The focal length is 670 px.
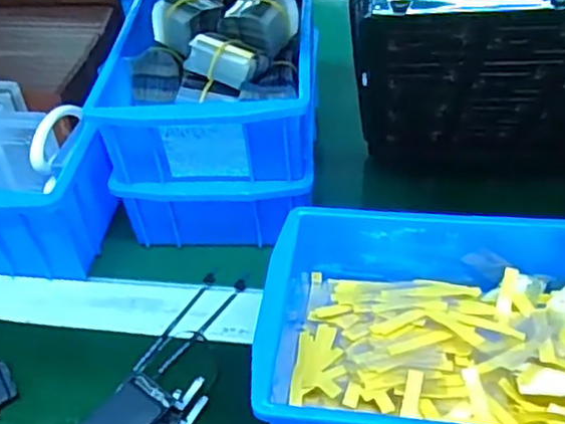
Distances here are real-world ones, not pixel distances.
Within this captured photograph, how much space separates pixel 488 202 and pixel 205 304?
9.36 inches

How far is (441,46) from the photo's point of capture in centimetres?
33.2

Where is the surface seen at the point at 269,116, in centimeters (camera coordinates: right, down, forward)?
(-0.8, -5.4, 38.0)

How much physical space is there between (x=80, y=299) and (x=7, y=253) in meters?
0.06

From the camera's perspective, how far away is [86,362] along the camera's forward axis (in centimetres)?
39.7

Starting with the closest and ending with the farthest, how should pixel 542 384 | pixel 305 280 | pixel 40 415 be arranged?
pixel 542 384 → pixel 40 415 → pixel 305 280

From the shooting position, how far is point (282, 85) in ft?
1.38

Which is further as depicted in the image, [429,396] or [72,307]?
[72,307]

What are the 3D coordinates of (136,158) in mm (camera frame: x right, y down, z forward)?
(-91, -33, 409)

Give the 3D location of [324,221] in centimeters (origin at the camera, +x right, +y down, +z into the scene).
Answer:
(2.4, 0.6, 39.3)

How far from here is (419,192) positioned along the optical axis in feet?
1.76

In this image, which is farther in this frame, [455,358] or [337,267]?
[337,267]

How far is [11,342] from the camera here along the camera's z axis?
41.1 centimetres

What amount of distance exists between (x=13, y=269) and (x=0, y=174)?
6.7 centimetres

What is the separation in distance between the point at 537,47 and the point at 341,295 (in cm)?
16.9

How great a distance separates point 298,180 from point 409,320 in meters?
0.11

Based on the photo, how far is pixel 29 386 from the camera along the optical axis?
1.280ft

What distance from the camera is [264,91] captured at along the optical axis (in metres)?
0.41

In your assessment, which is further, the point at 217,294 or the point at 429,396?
the point at 217,294

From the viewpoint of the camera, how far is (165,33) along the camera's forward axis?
451 millimetres

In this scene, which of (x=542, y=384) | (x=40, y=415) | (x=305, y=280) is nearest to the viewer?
(x=542, y=384)

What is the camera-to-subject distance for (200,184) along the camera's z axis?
0.42 meters

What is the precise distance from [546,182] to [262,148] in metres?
0.23
